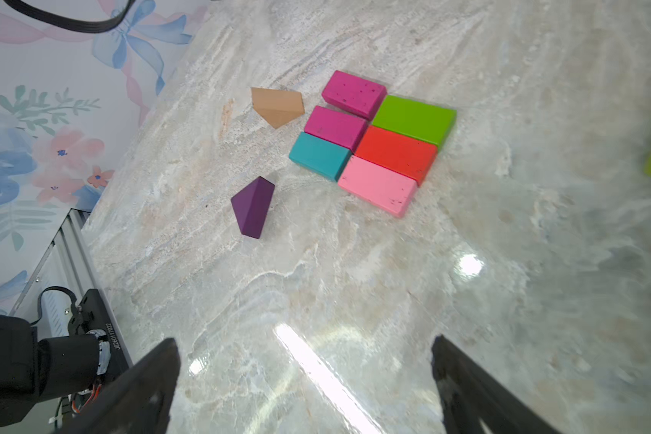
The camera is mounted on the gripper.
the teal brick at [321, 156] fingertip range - 0.181 metres
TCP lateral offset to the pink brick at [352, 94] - 0.039 metres to the right
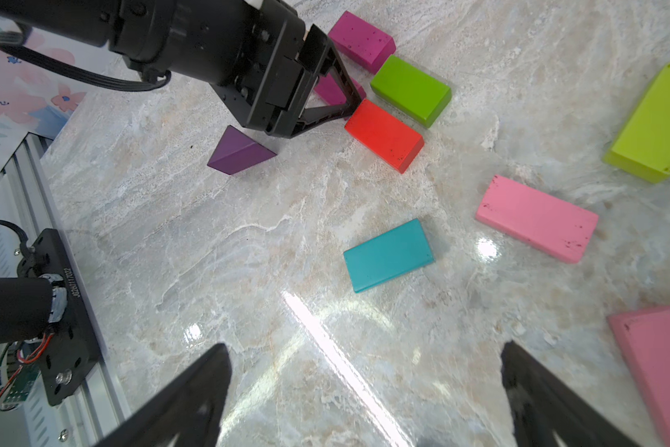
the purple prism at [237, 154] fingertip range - 0.214 metres
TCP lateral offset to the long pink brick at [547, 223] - 0.106 metres to the right
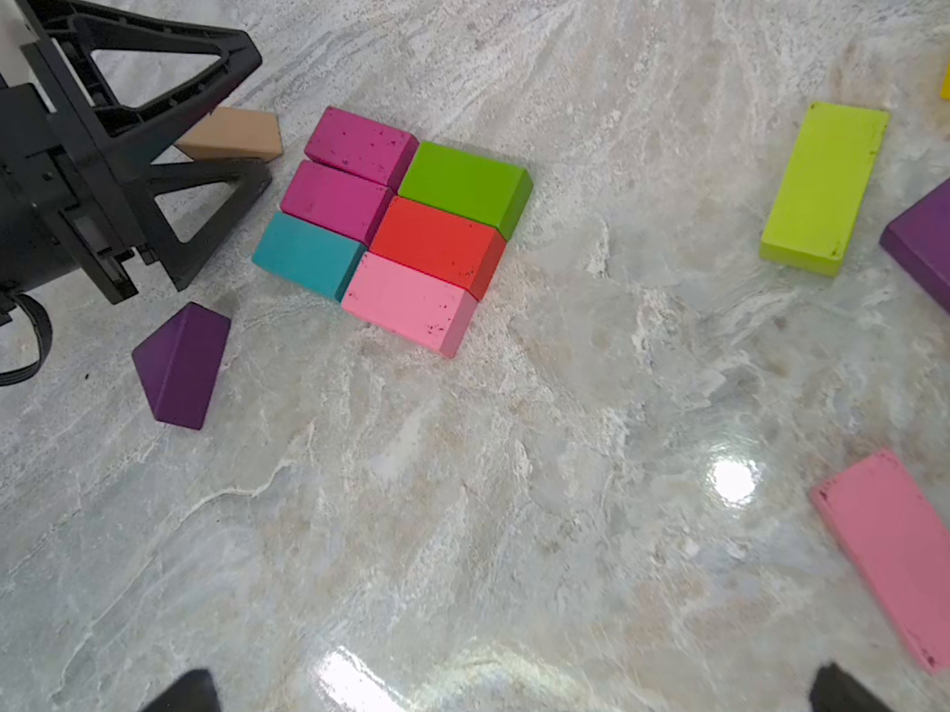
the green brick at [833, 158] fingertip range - 0.220 metres
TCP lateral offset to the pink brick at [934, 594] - 0.128 metres to the right
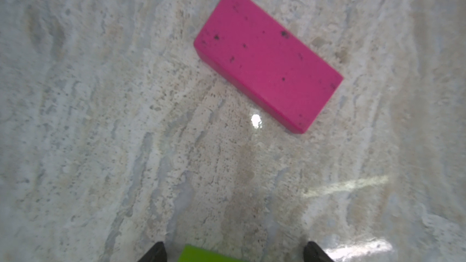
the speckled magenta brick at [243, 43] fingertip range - 0.093 metres
